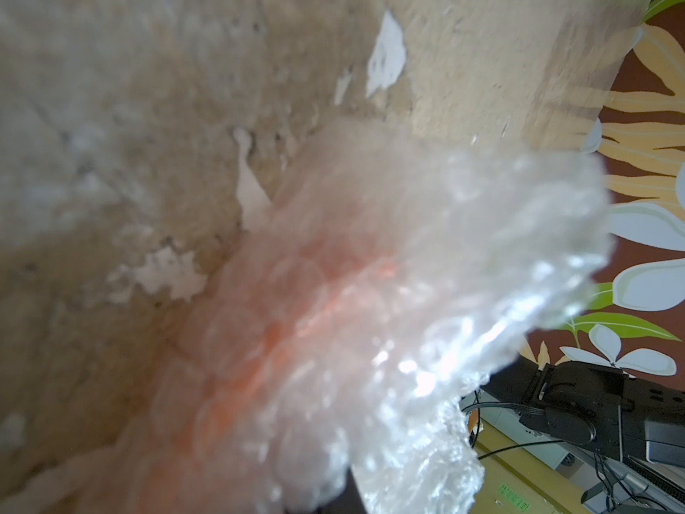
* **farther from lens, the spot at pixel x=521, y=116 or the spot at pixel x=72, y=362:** The spot at pixel x=521, y=116
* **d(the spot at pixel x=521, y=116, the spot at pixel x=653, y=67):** 19 in
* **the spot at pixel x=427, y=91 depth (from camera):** 3 in
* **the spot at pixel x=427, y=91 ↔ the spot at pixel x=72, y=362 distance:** 4 in
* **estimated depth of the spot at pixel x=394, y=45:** 3 in
